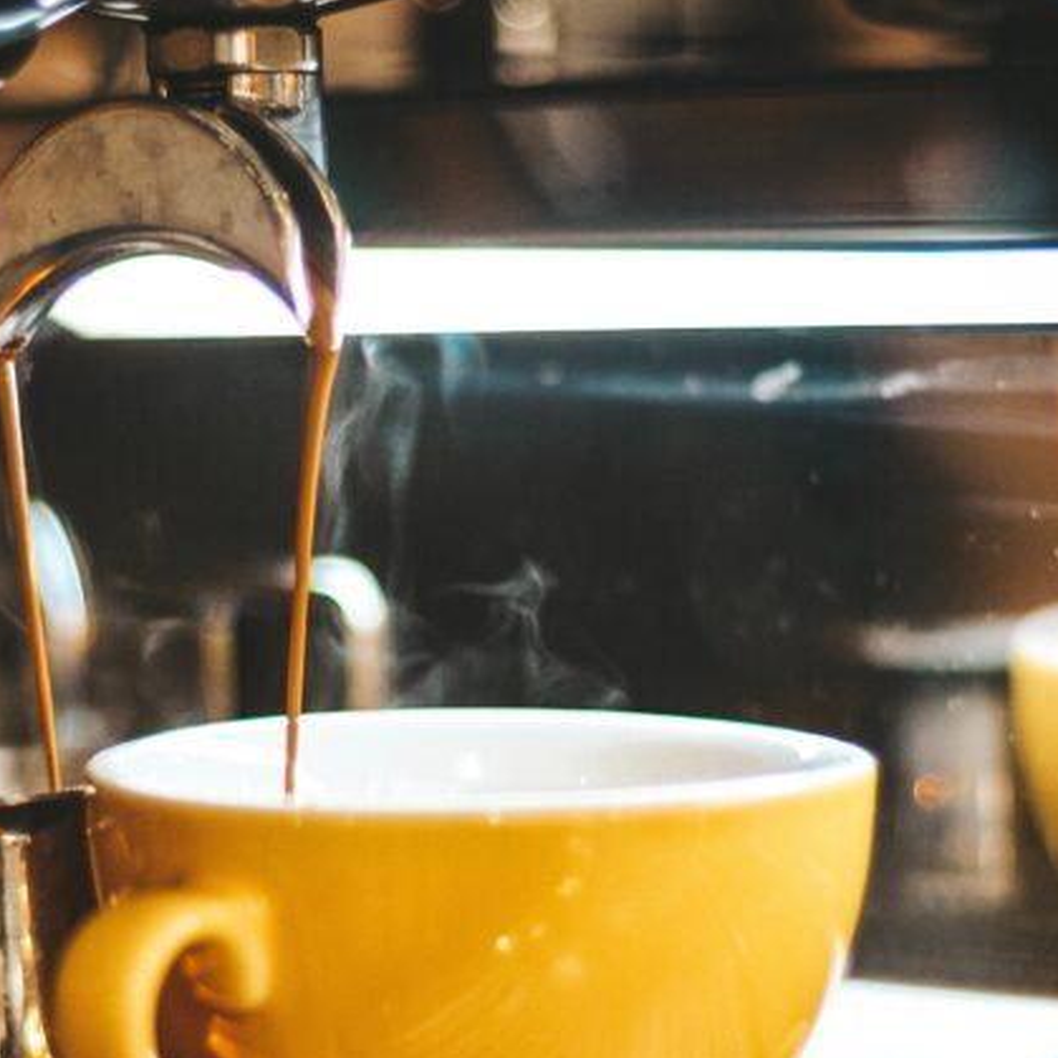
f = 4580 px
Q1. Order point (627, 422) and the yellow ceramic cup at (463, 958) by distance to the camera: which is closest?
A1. The yellow ceramic cup at (463, 958)

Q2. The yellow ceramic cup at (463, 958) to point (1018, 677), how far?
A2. Approx. 12.4 cm

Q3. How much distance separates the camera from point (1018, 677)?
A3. Approx. 64.7 cm

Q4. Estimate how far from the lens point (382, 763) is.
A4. Approx. 63.0 cm

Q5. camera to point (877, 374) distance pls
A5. Approx. 65.4 cm

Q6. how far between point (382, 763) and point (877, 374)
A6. Approx. 9.3 cm

